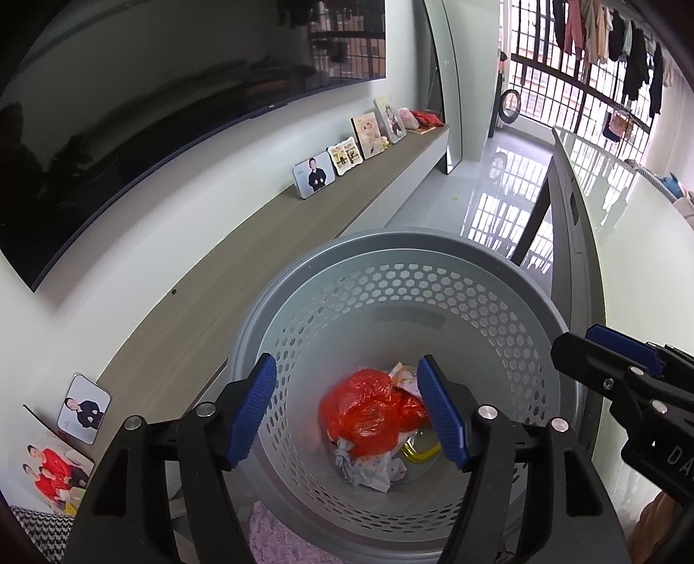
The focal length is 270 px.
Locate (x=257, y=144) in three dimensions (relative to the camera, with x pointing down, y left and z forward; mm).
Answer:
(-450, 276, 700)

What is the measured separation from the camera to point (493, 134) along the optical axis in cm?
239.3

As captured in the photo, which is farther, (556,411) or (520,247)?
(520,247)

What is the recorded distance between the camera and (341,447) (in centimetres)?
29.8

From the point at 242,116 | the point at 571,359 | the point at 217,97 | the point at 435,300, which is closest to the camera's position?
the point at 571,359

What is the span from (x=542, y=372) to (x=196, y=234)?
80.3cm

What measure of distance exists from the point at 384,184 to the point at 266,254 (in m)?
0.502

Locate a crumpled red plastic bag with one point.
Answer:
(369, 412)

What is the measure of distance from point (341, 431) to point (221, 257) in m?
0.606

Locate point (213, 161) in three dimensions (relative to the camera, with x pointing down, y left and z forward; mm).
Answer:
(-352, 366, 601)

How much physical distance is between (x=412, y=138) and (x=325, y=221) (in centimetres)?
84.2

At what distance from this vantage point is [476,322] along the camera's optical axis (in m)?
0.263

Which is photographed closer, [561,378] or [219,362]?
[561,378]

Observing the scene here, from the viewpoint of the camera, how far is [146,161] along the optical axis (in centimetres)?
38.3

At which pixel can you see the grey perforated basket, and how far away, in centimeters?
[433,286], 27.1 centimeters

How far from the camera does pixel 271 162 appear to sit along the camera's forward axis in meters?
0.785

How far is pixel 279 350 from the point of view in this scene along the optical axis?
0.219 metres

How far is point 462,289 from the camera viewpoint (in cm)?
25.5

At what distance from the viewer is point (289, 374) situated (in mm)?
240
